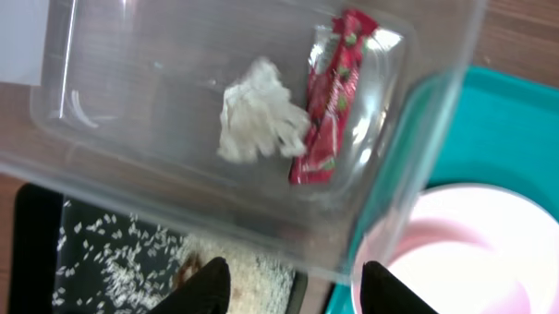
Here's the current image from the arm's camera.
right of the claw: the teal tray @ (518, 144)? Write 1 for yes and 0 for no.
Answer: 1
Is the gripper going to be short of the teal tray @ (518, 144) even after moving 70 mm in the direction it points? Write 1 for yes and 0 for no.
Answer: 1
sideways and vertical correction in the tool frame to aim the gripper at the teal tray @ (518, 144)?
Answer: right by 187 mm and down by 21 mm
